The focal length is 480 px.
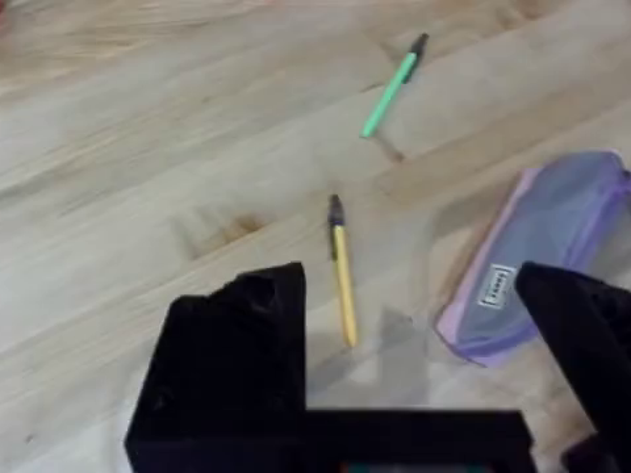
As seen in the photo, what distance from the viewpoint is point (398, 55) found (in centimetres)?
53.1

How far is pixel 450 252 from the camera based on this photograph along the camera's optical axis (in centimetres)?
48.0

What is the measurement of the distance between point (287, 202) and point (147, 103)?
0.171 m

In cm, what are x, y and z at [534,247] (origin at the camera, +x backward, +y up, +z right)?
(-41.5, -1.0, 18.7)

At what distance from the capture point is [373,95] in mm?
513

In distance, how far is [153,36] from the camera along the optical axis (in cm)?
49.4

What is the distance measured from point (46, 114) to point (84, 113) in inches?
1.37

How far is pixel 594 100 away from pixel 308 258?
0.382m

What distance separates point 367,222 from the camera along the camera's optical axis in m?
0.475

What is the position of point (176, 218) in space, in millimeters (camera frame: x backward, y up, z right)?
(-447, 17, -130)

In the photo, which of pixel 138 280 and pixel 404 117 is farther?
pixel 404 117

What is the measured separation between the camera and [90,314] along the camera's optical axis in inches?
16.28

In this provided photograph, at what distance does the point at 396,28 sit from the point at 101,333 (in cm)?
43.9

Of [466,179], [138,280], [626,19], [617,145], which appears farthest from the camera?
[626,19]

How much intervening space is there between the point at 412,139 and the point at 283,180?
0.475 ft

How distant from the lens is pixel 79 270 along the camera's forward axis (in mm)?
422

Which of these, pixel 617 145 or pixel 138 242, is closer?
pixel 138 242

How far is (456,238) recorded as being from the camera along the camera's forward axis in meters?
0.485

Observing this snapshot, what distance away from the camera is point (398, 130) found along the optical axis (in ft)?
1.663

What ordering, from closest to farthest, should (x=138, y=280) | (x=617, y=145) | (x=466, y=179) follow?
(x=138, y=280)
(x=466, y=179)
(x=617, y=145)

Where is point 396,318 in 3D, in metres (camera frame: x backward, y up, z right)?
(-0.454, -0.078, 0.076)

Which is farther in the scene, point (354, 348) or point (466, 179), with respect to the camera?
point (466, 179)

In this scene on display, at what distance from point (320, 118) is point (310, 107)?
0.016 metres
